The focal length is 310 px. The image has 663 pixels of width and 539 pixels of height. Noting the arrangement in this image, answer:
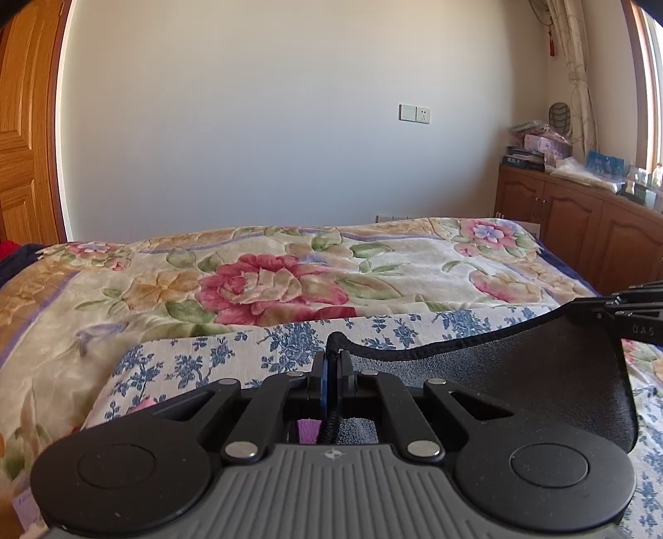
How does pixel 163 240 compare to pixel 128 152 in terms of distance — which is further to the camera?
pixel 128 152

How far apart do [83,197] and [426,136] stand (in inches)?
74.73

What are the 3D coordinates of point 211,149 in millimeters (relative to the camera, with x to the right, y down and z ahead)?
(-594, -665, 1296)

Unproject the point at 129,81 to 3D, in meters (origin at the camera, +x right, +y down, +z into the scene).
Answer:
(-1.023, -1.023, 1.017)

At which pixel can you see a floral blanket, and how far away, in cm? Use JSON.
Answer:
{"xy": [269, 286], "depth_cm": 54.3}

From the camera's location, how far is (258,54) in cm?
112.0

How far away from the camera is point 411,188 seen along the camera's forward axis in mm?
1557

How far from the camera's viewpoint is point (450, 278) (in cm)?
58.4

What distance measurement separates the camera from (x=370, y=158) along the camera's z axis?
4.778 ft

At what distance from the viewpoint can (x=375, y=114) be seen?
1355 millimetres

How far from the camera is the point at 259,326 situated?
0.43 m

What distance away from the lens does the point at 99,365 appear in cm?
31.2

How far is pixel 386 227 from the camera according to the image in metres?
0.80

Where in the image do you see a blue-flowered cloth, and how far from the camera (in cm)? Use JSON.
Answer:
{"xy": [186, 365], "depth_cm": 31.7}

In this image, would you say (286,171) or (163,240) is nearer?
(163,240)

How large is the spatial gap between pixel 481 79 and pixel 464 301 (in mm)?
1577

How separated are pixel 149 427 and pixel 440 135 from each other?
1.74 m

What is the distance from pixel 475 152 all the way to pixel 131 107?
1869 millimetres

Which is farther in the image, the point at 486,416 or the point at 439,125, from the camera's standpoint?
the point at 439,125
